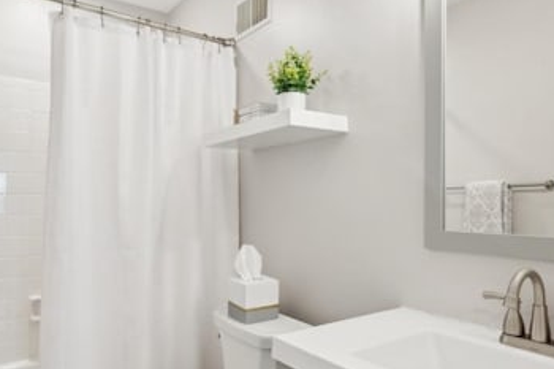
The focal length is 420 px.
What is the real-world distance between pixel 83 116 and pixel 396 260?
1297 mm

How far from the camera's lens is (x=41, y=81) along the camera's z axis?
237 centimetres

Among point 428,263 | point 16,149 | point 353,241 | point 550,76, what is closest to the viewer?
point 550,76

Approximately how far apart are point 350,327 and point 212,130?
117 centimetres

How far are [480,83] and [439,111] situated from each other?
0.39 ft

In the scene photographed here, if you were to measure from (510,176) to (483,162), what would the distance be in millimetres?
76

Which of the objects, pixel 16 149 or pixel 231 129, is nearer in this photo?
pixel 231 129

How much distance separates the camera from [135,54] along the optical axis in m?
1.78

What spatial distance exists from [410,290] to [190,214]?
101 cm

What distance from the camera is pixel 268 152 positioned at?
1886 millimetres

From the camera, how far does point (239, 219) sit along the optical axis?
81.0 inches

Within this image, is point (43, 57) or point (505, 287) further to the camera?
point (43, 57)

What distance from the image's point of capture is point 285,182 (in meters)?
1.78

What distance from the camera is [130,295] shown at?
1.70 metres

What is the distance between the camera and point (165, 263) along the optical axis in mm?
1813

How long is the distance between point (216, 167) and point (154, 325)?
776 mm

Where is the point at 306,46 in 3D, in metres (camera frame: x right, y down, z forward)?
(0.11, -0.55, 1.72)

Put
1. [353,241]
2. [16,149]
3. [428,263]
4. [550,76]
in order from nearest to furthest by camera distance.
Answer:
1. [550,76]
2. [428,263]
3. [353,241]
4. [16,149]

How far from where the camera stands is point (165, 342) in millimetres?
1793

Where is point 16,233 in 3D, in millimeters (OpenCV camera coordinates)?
(-1472, 279, 2221)

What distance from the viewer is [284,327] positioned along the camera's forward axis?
147 cm

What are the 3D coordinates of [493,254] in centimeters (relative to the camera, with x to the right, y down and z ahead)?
(55, 18, 110)
